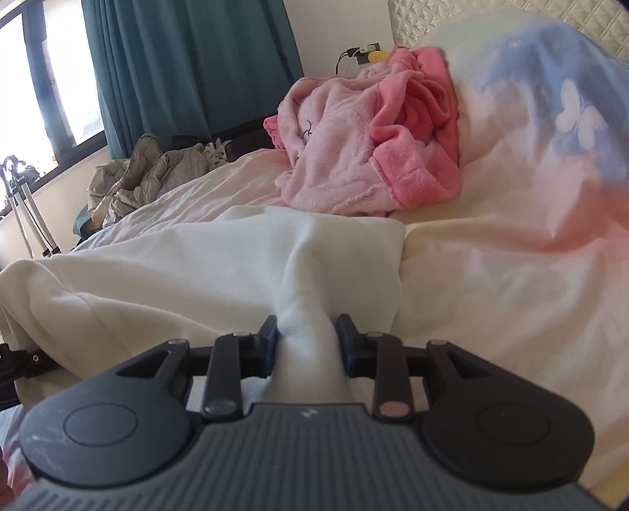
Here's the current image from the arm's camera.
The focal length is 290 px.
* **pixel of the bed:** <491, 275>
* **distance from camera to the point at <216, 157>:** 49.0 in
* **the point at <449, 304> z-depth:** 6.8 in
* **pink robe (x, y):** <354, 157>
